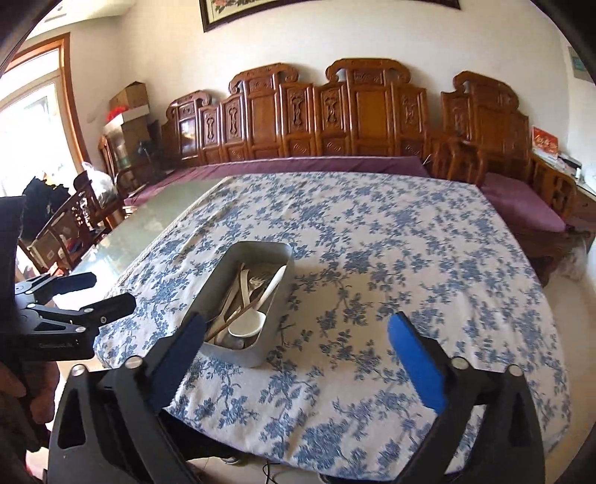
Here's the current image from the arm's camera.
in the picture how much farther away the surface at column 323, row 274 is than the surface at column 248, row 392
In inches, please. It's 6.0in deeper.
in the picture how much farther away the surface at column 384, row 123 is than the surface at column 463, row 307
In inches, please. It's 33.2in deeper.
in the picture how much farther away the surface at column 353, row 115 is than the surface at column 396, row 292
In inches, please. It's 32.7in deeper.
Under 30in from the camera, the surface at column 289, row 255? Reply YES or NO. YES.
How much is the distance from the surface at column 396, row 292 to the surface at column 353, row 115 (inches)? It comes to 48.3in.
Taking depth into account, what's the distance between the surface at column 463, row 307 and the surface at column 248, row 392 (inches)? Around 13.7in.
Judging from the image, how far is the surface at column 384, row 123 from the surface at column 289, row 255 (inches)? That's roughly 46.9in.
